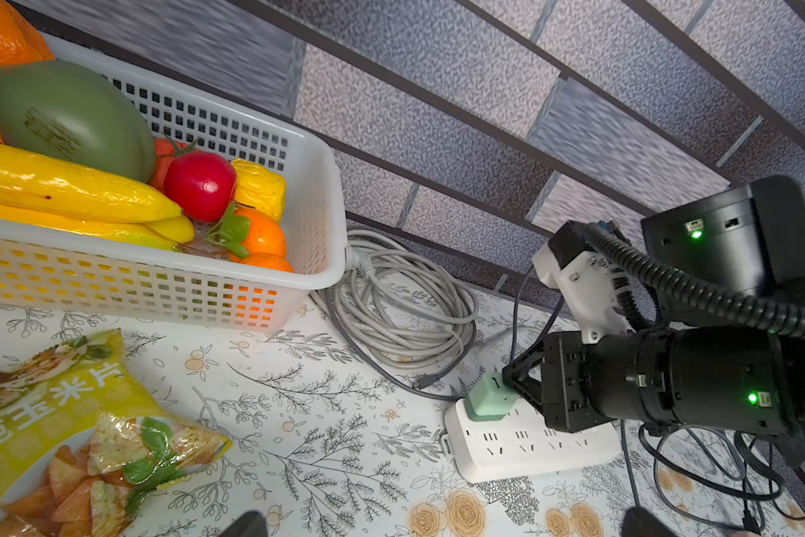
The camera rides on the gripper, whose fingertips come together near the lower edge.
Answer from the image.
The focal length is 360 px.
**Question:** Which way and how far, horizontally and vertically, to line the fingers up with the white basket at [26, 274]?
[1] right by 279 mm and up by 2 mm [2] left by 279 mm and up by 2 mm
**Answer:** [2]

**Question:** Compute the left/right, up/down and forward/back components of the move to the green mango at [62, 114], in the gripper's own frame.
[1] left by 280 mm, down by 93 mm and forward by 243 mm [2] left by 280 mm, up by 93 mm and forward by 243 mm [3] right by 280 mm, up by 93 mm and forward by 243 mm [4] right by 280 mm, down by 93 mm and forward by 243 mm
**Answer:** [2]

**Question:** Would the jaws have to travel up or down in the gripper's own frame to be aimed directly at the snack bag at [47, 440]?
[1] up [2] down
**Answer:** [2]

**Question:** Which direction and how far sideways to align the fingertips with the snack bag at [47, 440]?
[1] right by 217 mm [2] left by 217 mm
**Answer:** [2]

